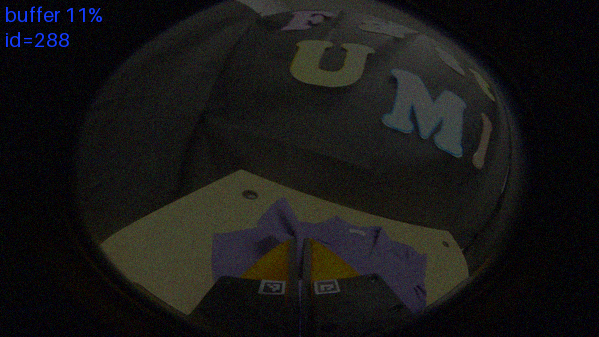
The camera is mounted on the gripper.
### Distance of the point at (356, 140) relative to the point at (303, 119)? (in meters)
0.206

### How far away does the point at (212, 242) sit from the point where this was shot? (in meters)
0.247

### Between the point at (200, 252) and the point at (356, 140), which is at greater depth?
point at (356, 140)

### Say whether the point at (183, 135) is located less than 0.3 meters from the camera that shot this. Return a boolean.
false

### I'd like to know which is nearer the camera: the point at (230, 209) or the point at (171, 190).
point at (230, 209)

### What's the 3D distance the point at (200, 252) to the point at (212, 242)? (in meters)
0.040

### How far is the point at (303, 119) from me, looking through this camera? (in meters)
0.506

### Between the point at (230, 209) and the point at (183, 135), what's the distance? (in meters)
0.660

